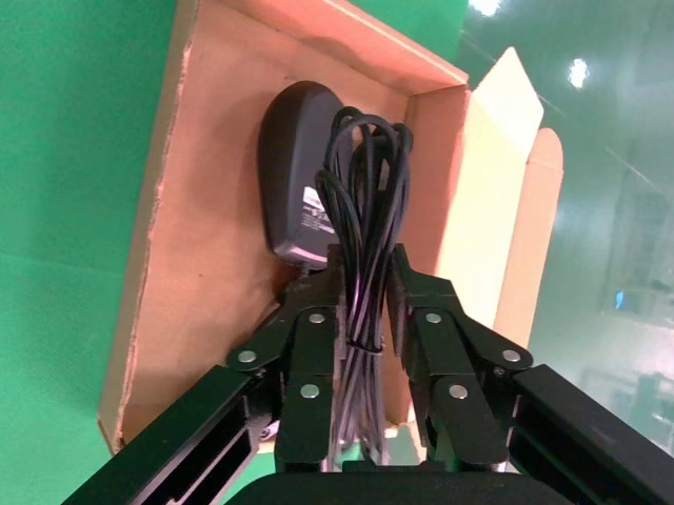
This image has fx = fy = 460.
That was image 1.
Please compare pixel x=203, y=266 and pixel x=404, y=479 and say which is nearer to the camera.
Pixel x=404, y=479.
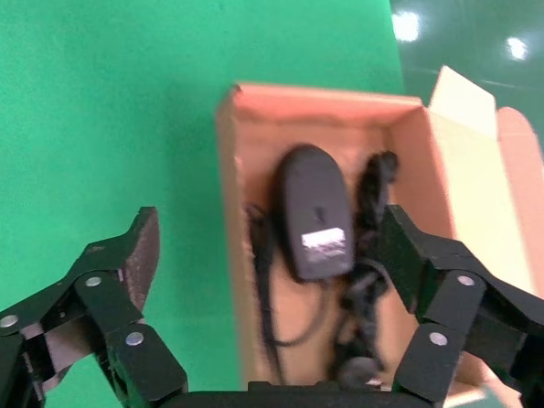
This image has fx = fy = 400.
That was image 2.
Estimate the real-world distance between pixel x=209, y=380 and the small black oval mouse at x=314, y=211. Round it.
14 centimetres.
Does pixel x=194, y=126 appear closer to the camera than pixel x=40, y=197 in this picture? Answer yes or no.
No.
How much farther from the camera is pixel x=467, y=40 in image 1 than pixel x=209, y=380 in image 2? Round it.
10 centimetres.
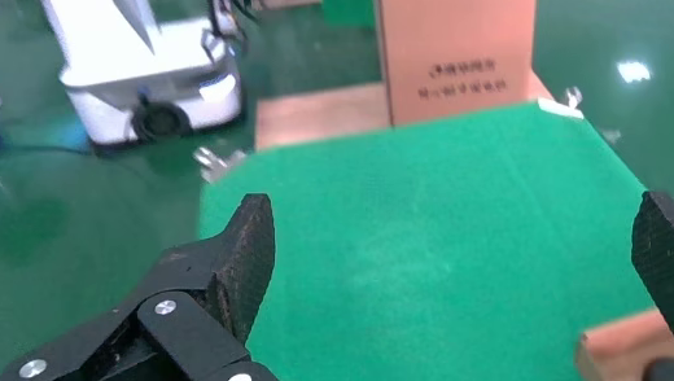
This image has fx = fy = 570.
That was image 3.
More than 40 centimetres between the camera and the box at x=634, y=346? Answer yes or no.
Yes.
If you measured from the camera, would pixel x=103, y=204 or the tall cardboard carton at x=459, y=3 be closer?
The tall cardboard carton at x=459, y=3.
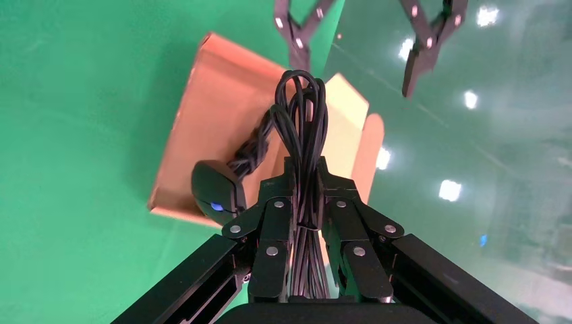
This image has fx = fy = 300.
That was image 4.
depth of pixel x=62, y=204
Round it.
35 centimetres.
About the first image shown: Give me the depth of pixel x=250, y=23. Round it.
26 centimetres.
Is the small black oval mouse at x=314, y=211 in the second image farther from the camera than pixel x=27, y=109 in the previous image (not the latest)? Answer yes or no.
No.
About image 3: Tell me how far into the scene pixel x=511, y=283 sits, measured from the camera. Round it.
63 centimetres.
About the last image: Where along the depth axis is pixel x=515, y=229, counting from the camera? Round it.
96 centimetres.
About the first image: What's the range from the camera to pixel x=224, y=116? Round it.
26 centimetres.
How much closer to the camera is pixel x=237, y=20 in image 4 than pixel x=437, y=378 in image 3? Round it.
11 centimetres.
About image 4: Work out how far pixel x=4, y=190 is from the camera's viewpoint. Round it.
32 centimetres.
